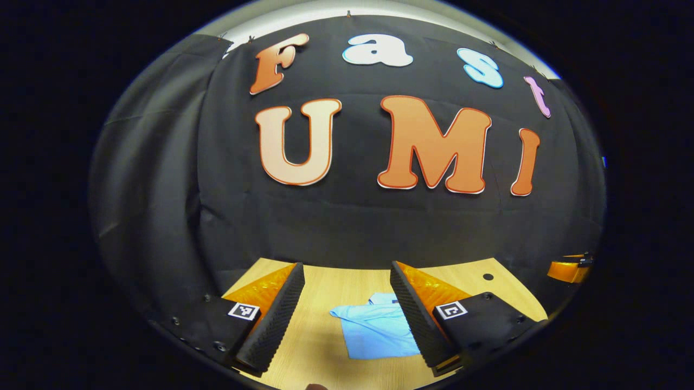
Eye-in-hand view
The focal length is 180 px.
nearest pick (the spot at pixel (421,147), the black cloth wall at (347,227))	The spot at pixel (421,147)
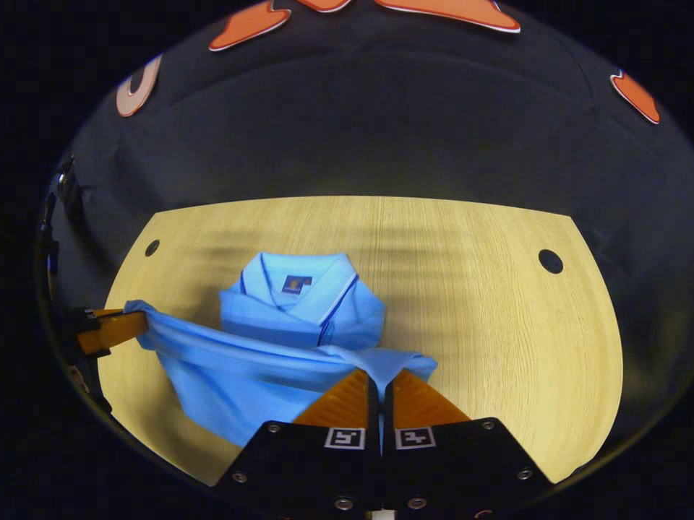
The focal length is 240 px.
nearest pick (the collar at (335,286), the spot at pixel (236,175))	The collar at (335,286)
